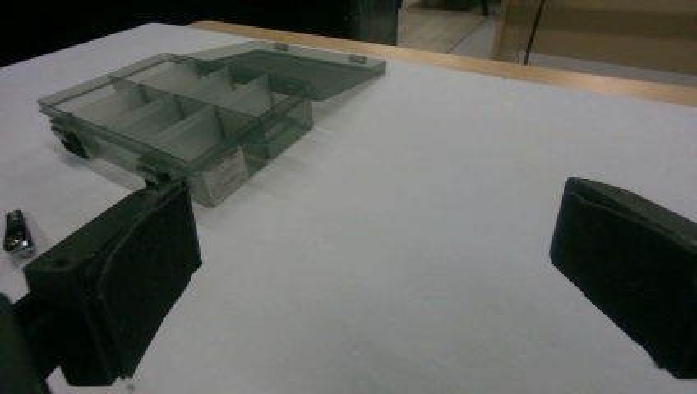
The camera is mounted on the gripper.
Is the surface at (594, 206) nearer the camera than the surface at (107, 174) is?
yes
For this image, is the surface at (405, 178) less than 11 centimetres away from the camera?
no
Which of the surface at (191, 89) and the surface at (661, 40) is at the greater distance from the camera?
As for the surface at (191, 89) and the surface at (661, 40), the farther away is the surface at (661, 40).
